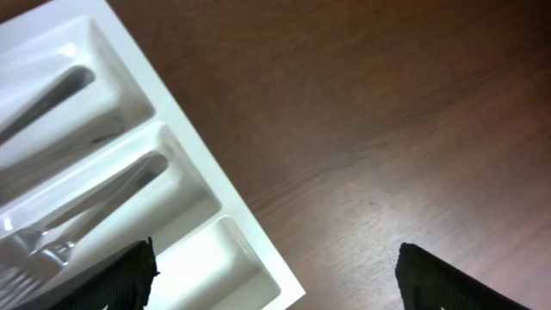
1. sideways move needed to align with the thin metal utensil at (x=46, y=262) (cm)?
21.5 cm to the left
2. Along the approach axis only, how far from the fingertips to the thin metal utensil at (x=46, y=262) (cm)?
12.2 cm
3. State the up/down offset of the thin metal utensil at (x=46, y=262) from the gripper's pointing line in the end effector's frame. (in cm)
13.1 cm down
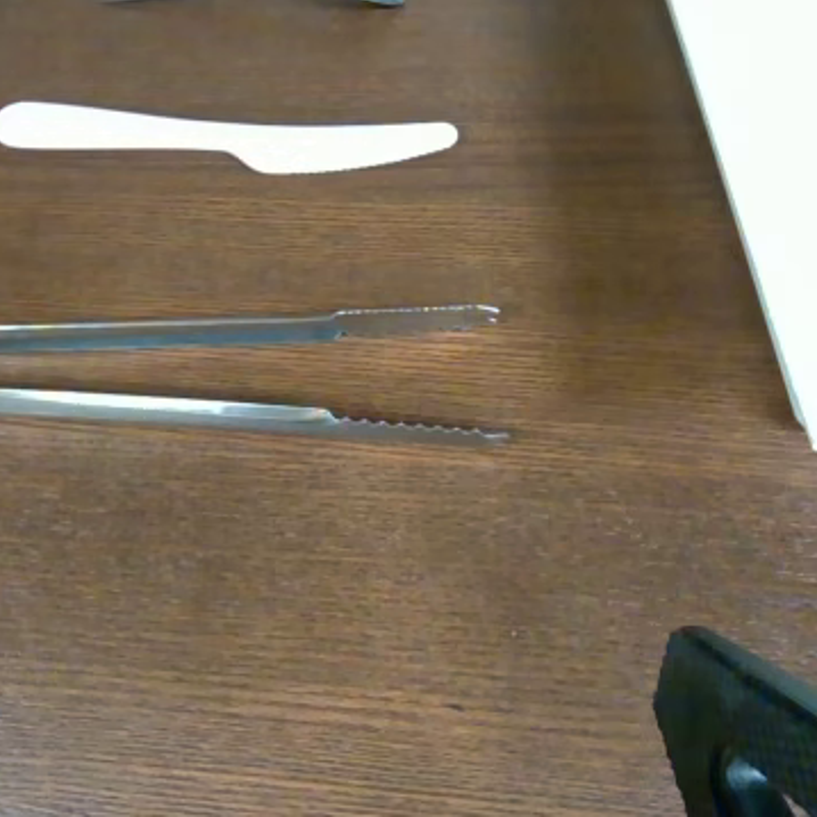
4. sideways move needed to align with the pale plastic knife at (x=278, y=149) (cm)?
1.3 cm to the left
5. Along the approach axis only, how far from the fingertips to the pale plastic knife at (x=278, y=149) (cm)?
21.1 cm
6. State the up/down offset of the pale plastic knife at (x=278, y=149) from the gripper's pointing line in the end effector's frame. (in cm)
3.9 cm up
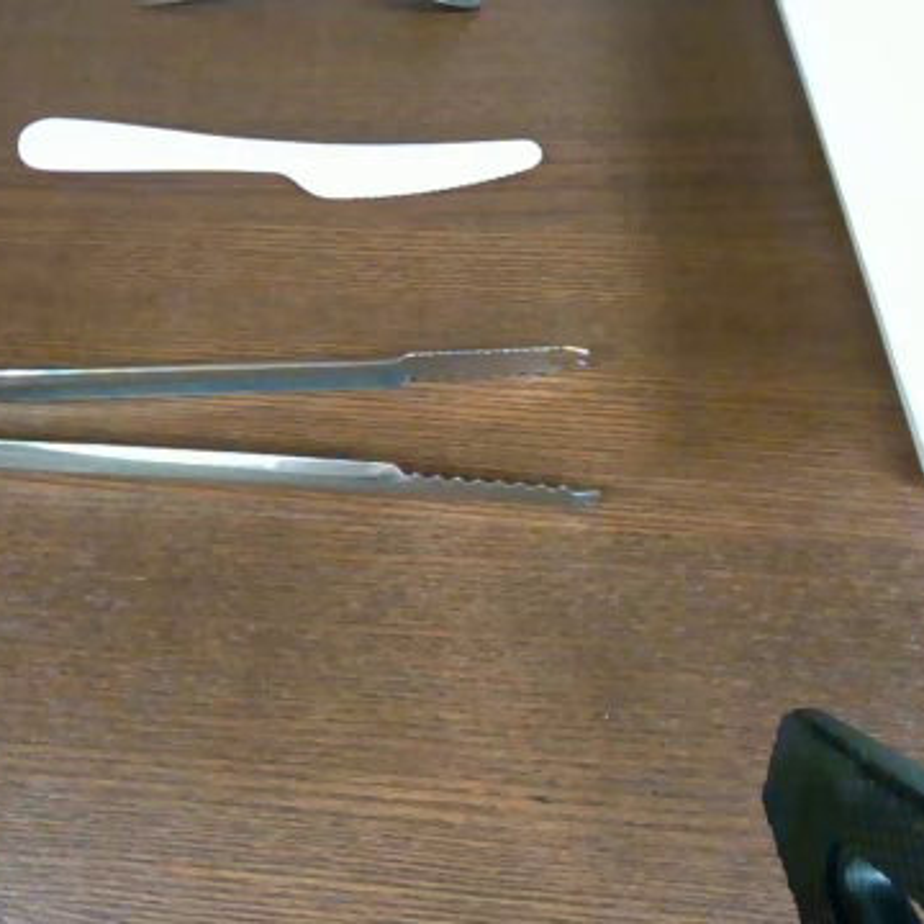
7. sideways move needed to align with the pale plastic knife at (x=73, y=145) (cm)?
10.6 cm to the left
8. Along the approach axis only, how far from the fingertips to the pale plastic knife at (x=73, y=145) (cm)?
23.4 cm
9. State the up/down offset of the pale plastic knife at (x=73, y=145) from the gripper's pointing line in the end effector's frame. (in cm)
4.5 cm up
